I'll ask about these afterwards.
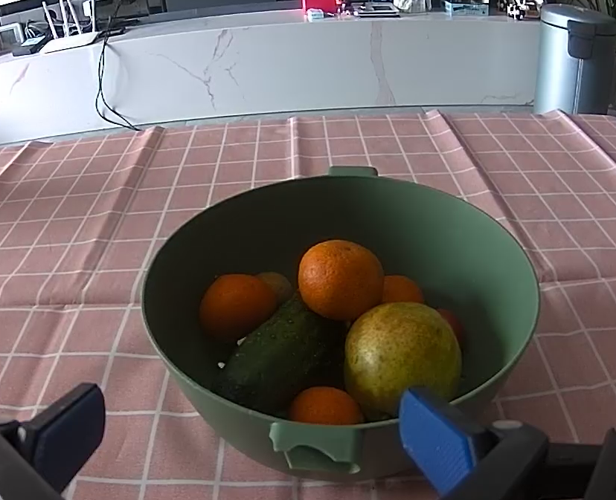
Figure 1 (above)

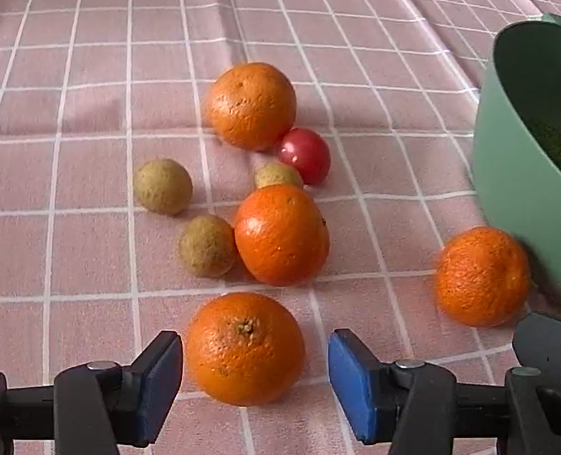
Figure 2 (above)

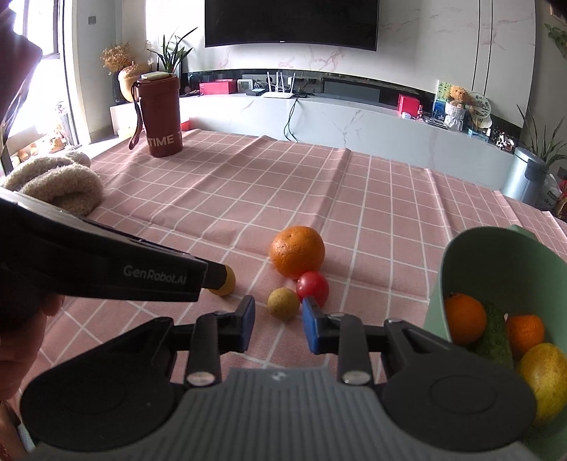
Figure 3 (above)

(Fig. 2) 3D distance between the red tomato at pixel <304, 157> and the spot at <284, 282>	2.8 in.
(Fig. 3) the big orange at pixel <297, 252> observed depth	8.2 in.
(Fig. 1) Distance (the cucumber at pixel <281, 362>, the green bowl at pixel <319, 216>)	4.8 in.
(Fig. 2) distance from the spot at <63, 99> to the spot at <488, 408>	10.7 in.
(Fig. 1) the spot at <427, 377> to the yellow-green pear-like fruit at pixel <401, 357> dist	0.6 in.
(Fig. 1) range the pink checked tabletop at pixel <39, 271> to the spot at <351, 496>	12.0 in.
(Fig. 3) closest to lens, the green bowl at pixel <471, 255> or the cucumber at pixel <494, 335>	The cucumber.
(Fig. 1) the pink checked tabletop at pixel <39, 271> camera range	16.3 in.
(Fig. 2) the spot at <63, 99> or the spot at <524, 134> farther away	The spot at <63, 99>.
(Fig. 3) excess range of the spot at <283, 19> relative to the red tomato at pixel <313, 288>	42.2 in.
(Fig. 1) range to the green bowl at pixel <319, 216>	13.9 in.
